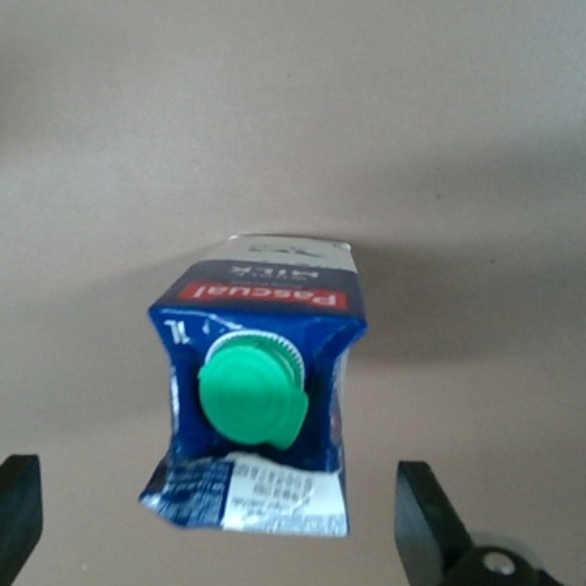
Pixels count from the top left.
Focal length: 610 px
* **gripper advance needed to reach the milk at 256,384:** 0.8 inches
